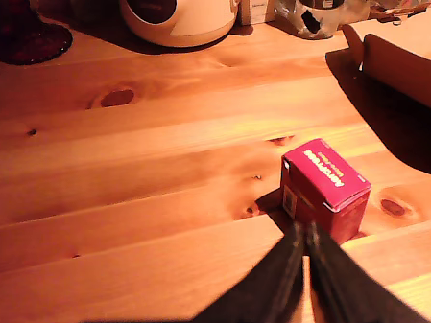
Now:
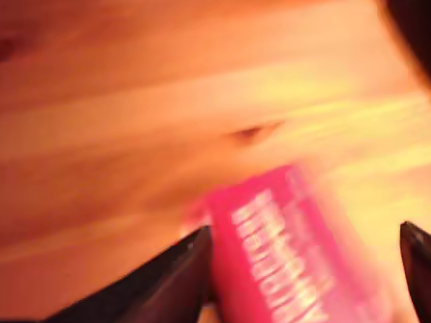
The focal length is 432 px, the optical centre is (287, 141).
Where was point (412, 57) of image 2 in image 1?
[357, 106]
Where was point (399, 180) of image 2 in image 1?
[355, 160]
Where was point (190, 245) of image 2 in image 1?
on the gripper
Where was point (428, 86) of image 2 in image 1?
[366, 120]
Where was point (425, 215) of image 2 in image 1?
[368, 174]
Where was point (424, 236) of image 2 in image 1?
on the gripper
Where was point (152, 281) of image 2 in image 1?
on the gripper
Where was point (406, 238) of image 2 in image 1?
on the gripper
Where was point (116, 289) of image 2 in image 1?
on the gripper
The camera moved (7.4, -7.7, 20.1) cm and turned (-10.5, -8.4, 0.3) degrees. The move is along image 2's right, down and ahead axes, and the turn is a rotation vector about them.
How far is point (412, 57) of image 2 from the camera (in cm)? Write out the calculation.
In image 1: (357, 106)
Lens distortion: small
Without the rotation = (357, 106) rotated by (10.5, 8.4, -0.3) degrees = (427, 21)
Shift in y = 21 - 57 = -36 px
Pixels from centre = 21 - 141 = -120 px
Depth = (focal length * move down - pixels from centre * move ahead) / shift = (432 * (-7.7) - (-120) * 20.1) / (-36) = (-3326.4 - (-2412)) / (-36) = -914.4 / (-36) = 25.4 cm
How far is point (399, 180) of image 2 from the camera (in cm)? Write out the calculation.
In image 1: (355, 160)
Lens distortion: small
Without the rotation = (355, 160) rotated by (10.5, 8.4, -0.3) degrees = (423, 79)
Shift in y = 79 - 180 = -101 px
Pixels from centre = 79 - 141 = -62 px
Depth = (focal length * move down - pixels from centre * move ahead) / shift = (432 * (-7.7) - (-62) * 20.1) / (-101) = (-3326.4 - (-1246.2)) / (-101) = -2080.2 / (-101) = 20.6 cm
